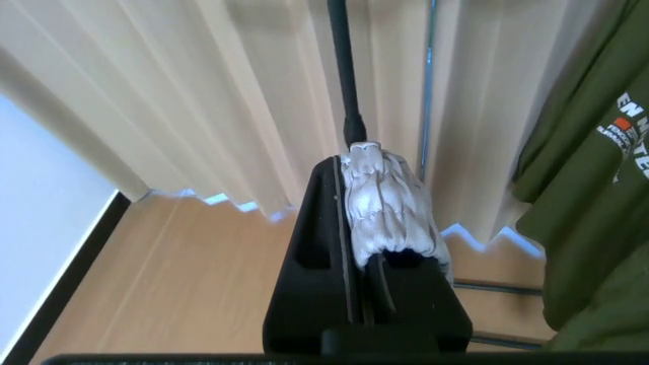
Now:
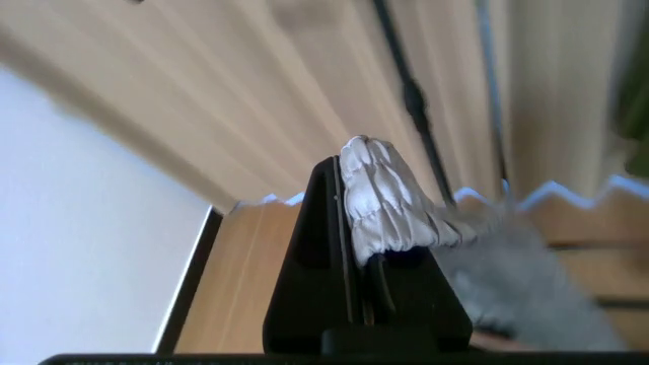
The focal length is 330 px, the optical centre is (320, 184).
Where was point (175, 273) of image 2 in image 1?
[58, 260]
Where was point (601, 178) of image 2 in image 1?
[496, 228]
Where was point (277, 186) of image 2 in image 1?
[197, 182]
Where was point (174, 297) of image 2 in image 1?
[51, 288]
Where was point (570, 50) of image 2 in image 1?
[494, 113]
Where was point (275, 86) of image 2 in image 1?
[215, 79]
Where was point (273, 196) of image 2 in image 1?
[191, 191]
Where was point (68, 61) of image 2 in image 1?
out of view
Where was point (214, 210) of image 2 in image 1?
[120, 195]
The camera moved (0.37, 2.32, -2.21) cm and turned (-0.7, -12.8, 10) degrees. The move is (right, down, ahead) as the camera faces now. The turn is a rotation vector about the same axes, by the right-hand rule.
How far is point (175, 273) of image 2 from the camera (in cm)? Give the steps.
Match in image 1: (58, 260)
Lens distortion: small
Without the rotation = (58, 260) rotated by (0.7, 12.8, -10) degrees = (176, 279)
Shift in y = 279 − 273 = 6 px, too small to triangulate
Depth ≈ 155.6 cm
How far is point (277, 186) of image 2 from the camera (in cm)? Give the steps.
Match in image 1: (197, 182)
Lens distortion: small
Without the rotation = (197, 182) rotated by (0.7, 12.8, -10) degrees = (276, 192)
Shift in y = 192 − 186 = 6 px, too small to triangulate
Depth ≈ 148.0 cm
